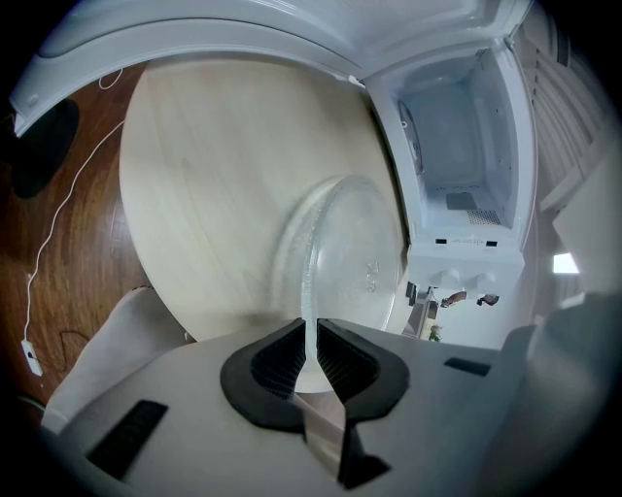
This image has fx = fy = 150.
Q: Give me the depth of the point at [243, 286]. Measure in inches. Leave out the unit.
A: 3.4
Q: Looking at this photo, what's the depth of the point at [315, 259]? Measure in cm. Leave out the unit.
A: 12.9
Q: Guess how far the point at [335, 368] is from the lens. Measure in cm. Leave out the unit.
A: 8.2
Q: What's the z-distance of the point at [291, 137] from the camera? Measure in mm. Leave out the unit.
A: 100
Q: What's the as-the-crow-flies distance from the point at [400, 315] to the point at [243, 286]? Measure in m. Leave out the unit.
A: 0.455
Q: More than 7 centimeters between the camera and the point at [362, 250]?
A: yes
